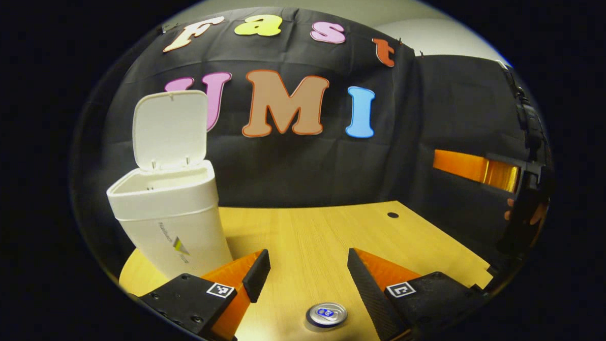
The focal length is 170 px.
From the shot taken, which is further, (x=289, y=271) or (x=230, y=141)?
(x=230, y=141)

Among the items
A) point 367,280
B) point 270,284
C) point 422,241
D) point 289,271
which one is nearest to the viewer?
point 367,280

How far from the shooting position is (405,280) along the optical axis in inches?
2.56

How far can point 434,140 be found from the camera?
57.0 cm

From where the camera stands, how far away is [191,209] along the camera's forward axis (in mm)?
176

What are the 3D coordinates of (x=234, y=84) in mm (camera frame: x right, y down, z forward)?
(-259, -367, 479)

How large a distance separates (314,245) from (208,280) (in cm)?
40.7

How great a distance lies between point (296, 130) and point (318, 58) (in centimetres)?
38.6

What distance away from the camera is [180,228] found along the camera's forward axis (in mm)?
168

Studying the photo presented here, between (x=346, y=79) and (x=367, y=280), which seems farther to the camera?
(x=346, y=79)

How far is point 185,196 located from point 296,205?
59.1cm

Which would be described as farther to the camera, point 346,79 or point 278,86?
point 346,79

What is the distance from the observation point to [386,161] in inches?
28.40

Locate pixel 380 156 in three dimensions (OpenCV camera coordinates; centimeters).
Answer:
(36.3, -7.9, 69.7)

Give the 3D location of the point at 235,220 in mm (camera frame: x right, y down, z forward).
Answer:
(-253, 206, 530)

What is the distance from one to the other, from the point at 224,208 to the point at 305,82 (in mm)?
668

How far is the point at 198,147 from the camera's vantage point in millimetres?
306

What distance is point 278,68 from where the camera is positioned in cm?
50.7

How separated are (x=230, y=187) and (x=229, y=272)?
0.602m

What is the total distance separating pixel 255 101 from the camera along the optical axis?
0.509 m

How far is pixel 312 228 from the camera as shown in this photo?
515 mm

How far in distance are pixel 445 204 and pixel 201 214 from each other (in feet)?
3.338

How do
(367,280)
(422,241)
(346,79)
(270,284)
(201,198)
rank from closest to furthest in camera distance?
(367,280) < (201,198) < (270,284) < (422,241) < (346,79)
